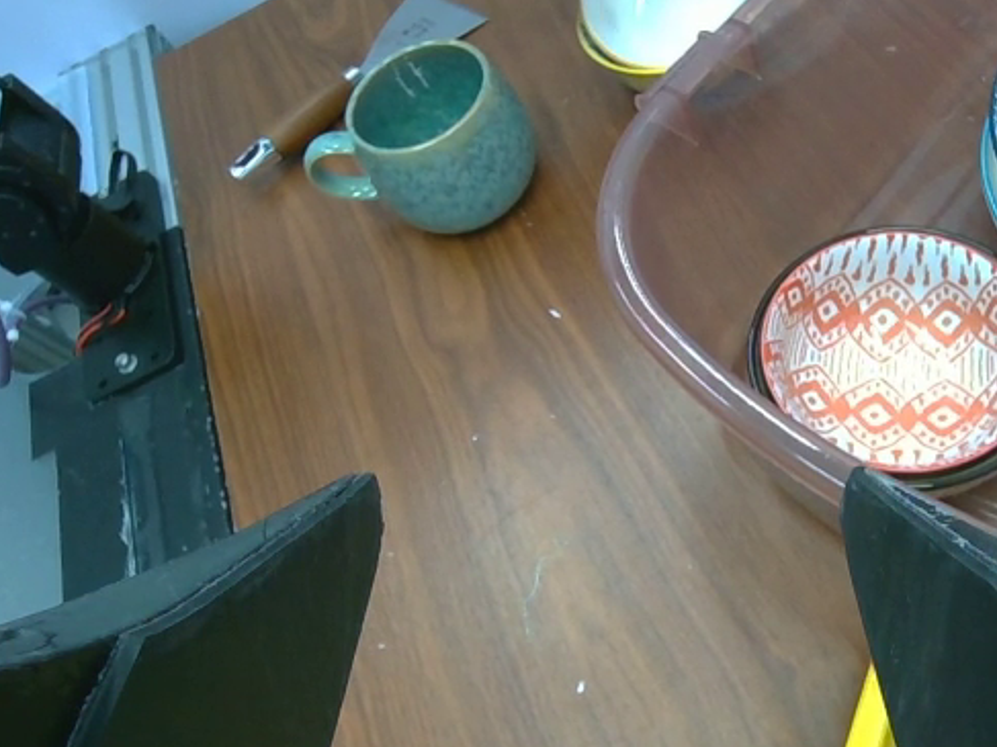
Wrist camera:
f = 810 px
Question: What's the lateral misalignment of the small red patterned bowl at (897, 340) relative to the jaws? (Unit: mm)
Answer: right 139 millimetres

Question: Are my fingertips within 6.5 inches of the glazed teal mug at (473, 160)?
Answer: no

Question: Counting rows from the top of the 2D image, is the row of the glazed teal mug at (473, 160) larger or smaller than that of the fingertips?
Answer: smaller

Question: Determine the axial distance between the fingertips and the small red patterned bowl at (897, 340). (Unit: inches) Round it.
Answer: 7 inches

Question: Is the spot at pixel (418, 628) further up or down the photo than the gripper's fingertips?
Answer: down

